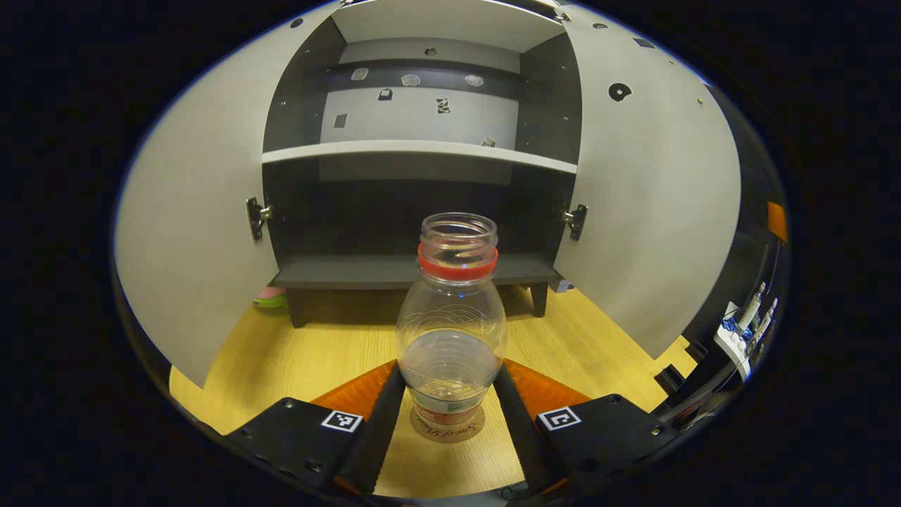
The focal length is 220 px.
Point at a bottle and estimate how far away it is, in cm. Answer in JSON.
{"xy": [452, 321], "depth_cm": 9.3}
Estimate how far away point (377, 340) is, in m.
0.322
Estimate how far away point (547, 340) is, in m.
0.351
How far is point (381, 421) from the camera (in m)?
0.071
